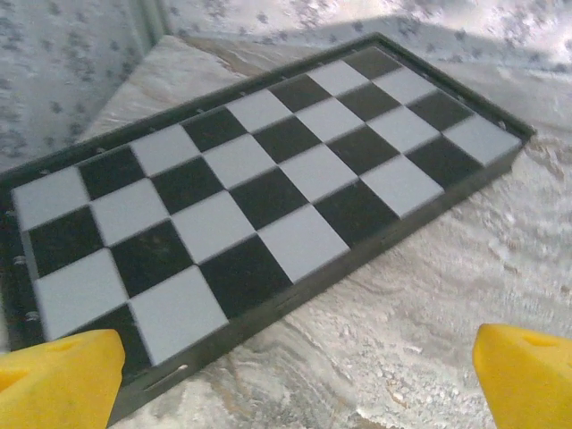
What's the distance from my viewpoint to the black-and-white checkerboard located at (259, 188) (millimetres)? Roughly 234 millimetres
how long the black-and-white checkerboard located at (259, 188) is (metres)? Roughly 0.325 metres
